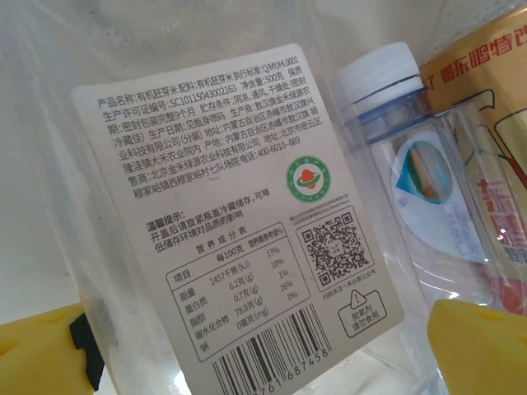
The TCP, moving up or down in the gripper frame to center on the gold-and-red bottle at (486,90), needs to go 57mm up.
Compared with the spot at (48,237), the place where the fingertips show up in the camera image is lower.
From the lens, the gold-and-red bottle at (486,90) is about 108mm away.
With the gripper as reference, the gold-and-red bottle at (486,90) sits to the right.
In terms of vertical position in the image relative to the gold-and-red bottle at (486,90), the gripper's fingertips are further down.
